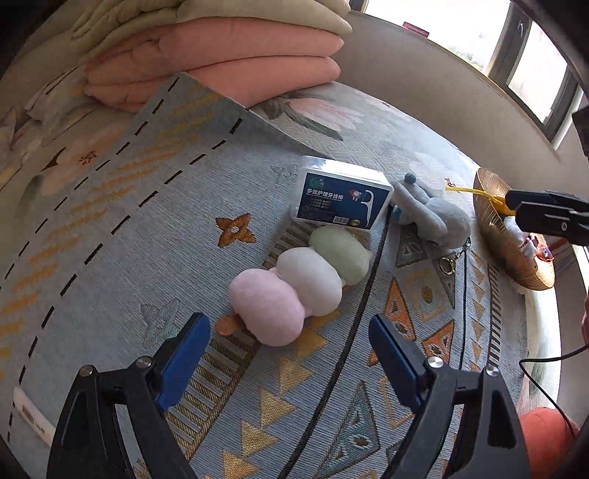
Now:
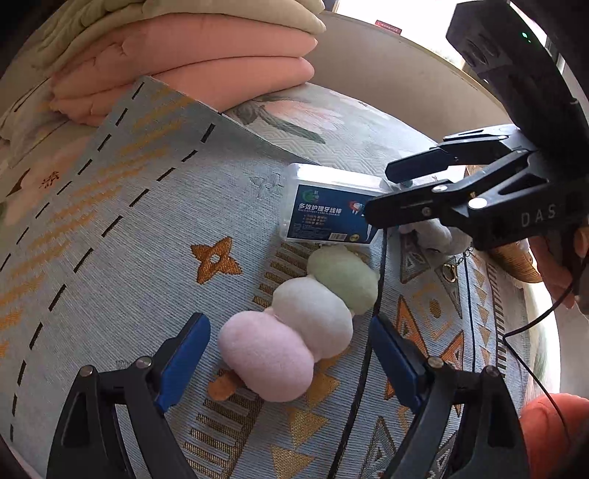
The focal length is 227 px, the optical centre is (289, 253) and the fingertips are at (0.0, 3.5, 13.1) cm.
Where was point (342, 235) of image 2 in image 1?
[345, 219]
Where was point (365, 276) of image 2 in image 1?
[358, 253]
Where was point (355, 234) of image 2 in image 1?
[356, 219]
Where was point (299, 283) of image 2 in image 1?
[300, 251]
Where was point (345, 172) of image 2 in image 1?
[351, 165]
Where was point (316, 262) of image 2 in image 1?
[317, 238]
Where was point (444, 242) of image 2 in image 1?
[439, 234]
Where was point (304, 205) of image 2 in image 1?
[311, 190]
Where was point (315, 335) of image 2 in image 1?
[308, 295]
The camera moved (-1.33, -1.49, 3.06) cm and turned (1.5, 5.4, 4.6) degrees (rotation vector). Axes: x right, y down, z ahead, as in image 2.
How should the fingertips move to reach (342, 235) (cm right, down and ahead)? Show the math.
In image 1: (345, 219)
Lens distortion: small
With the camera's turn undone = (345, 219) rotated by (-1.5, -5.4, -4.6) degrees = (320, 222)
Parallax in x = 320 − 342 = -22 px
Pixels from centre = 320 − 289 = 31 px
Depth = (focal length × move right − pixels from centre × move ahead) ÷ parallax = (227 × (-1.33) − 31 × 3.06) ÷ (-22) = (-301.91 − 94.86) ÷ (-22) = -396.77 ÷ (-22) = 18.0 cm
Right of the camera ≈ 4.4 cm
Down from the camera ≈ -1.5 cm
From the fingertips = (right, down, depth) − fingertips = (4.4, -1.5, 18.0) − (0.0, 3.5, 13.1) = (4.4, -5.0, 4.9) cm
Would the fingertips close on that exact spot? no
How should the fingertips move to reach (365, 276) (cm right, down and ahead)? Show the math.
In image 1: (358, 253)
Lens distortion: small
With the camera's turn undone = (358, 253) rotated by (-1.5, -5.4, -4.6) degrees = (335, 254)
Parallax in x = 335 − 365 = -30 px
Pixels from centre = 335 − 289 = 46 px
Depth = (focal length × move right − pixels from centre × move ahead) ÷ parallax = (227 × (-1.33) − 46 × 3.06) ÷ (-30) = (-301.91 − 140.76) ÷ (-30) = -442.67 ÷ (-30) = 14.8 cm
Right of the camera ≈ 5.2 cm
Down from the camera ≈ 1.5 cm
From the fingertips = (right, down, depth) − fingertips = (5.2, 1.5, 14.8) − (0.0, 3.5, 13.1) = (5.2, -2.0, 1.7) cm
Would the fingertips close on that exact spot? no
